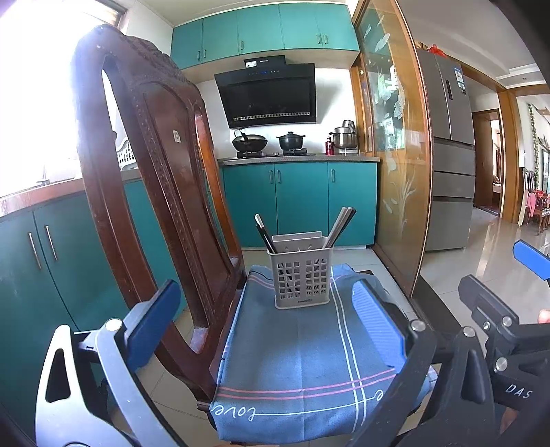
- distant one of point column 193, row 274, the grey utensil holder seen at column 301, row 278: grey utensil holder seen at column 301, row 278
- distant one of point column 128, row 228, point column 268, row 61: point column 268, row 61
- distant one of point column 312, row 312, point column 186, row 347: point column 312, row 312
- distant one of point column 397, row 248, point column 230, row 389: point column 397, row 248
